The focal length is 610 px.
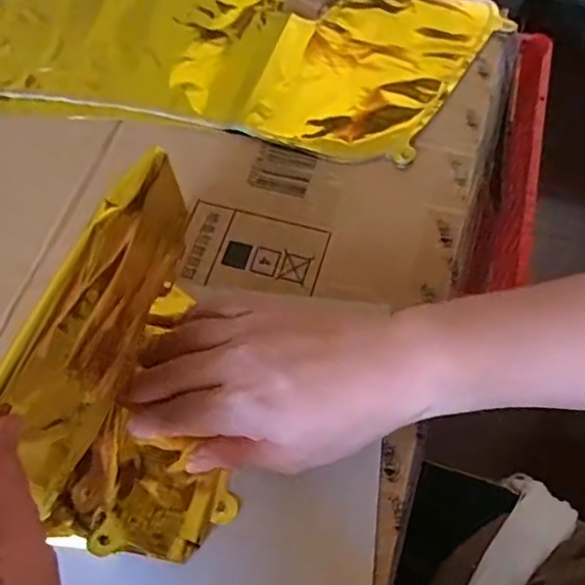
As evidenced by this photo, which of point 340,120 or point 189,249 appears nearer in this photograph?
point 189,249

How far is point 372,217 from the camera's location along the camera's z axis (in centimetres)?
40.1

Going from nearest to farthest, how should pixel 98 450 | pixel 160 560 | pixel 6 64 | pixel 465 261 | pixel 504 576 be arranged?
pixel 160 560
pixel 98 450
pixel 465 261
pixel 504 576
pixel 6 64

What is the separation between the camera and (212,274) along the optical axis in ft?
1.234

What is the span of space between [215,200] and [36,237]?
0.371ft

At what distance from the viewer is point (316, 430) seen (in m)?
0.262

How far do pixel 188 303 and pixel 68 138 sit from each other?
158 millimetres

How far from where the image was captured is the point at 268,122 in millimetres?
437

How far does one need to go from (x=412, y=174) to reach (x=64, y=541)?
306 mm

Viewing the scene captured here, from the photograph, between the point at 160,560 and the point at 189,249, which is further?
the point at 189,249

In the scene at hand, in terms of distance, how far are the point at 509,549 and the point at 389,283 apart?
0.796 ft

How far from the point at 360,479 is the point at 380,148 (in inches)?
8.92

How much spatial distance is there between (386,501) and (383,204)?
19.6cm

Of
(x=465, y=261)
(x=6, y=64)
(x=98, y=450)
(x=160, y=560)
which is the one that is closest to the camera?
(x=160, y=560)

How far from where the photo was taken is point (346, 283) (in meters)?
0.370

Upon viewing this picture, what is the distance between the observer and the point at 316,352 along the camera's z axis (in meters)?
0.275

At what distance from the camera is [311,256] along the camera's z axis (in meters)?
0.382

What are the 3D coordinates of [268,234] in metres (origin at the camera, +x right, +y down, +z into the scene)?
(-0.015, -0.036, 0.390)

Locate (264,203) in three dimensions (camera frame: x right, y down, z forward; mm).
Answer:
(-18, -57, 405)

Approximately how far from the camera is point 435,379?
0.271 meters

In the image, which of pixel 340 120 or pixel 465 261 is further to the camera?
pixel 340 120

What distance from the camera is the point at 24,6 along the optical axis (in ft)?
1.637

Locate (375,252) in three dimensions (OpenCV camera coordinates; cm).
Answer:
(5.3, -2.5, 38.5)
